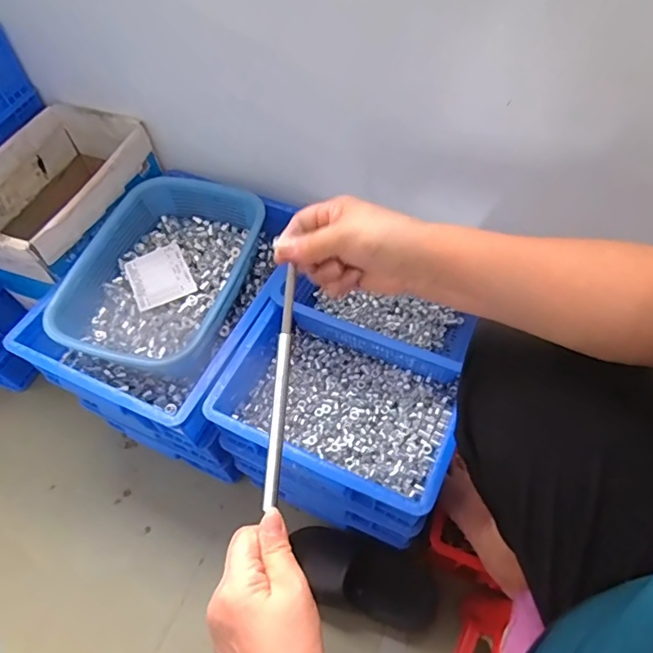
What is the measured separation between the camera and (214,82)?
728 millimetres

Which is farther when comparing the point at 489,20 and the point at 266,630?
the point at 489,20

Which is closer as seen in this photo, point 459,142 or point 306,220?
point 306,220

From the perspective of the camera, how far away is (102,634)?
741 millimetres

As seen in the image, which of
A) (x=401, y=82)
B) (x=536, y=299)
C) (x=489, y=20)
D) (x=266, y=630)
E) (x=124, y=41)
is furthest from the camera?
(x=124, y=41)

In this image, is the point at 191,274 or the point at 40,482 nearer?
the point at 191,274

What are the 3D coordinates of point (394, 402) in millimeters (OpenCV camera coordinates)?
(97, 107, 692)

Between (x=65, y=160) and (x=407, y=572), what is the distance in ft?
3.117

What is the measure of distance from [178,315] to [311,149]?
0.331 meters

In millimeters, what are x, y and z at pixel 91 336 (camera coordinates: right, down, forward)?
(-361, 16, 748)

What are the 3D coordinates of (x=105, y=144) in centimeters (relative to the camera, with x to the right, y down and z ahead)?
(-40.9, -33.7, 90.2)

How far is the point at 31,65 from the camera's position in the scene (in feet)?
2.716

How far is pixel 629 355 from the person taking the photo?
0.358 m

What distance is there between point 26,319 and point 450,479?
646 mm

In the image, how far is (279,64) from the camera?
67.2 centimetres

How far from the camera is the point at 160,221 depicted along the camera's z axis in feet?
2.816

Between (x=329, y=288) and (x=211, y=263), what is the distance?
422 millimetres

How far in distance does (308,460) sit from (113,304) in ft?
1.342

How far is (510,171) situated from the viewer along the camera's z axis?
0.672m

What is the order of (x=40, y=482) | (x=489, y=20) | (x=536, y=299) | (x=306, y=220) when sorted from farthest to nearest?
1. (x=40, y=482)
2. (x=489, y=20)
3. (x=306, y=220)
4. (x=536, y=299)

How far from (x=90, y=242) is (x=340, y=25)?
0.494m

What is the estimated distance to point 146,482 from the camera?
34.72 inches

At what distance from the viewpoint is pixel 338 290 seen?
0.420 metres
